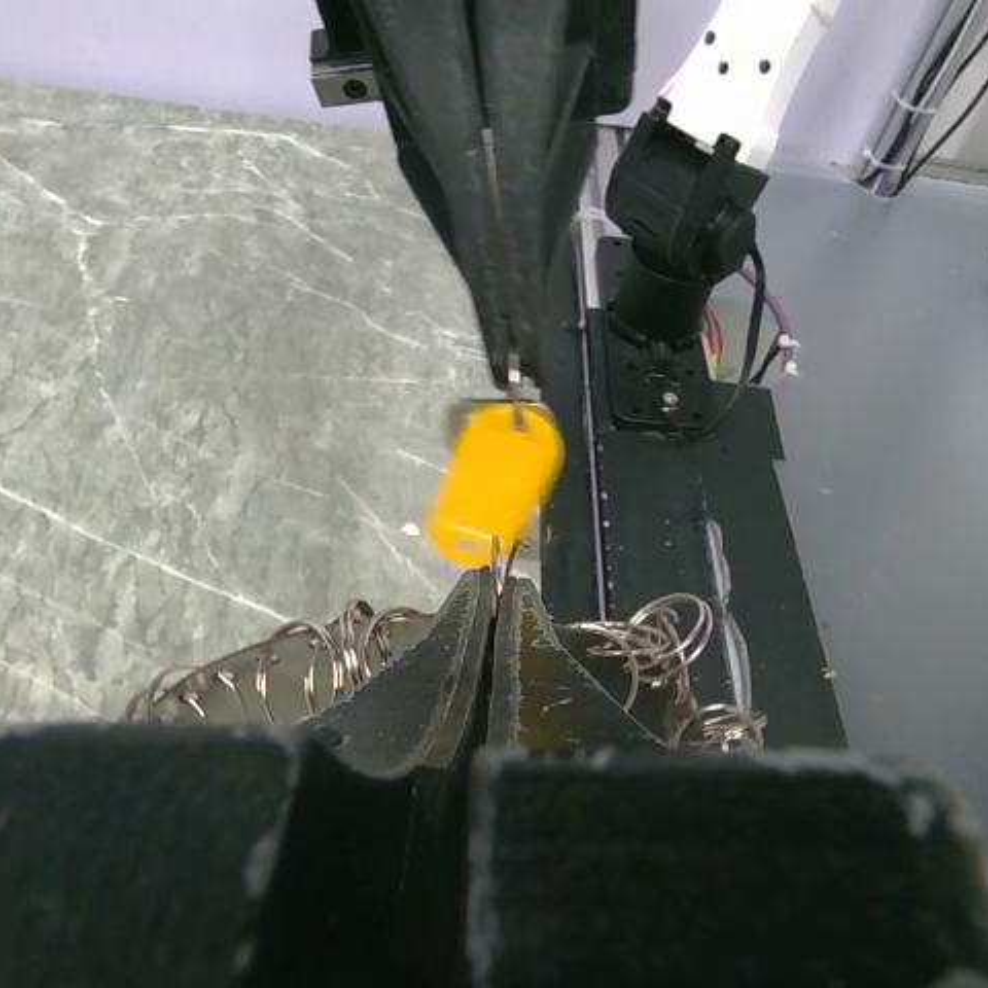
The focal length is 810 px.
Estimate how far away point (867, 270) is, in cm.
67.0
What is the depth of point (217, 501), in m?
0.439
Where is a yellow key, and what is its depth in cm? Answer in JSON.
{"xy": [503, 472], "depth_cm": 17.6}
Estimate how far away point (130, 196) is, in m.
0.593
